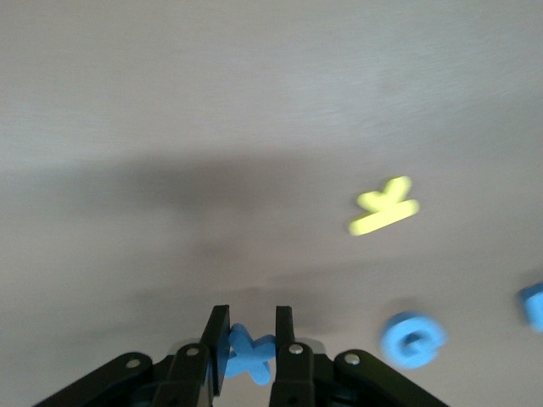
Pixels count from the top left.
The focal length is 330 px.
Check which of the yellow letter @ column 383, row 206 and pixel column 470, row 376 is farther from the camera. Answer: pixel column 470, row 376
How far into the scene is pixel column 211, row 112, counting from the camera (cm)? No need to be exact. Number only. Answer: 17
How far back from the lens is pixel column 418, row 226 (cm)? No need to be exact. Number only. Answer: 18
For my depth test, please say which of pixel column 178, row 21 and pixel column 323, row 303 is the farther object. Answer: pixel column 323, row 303
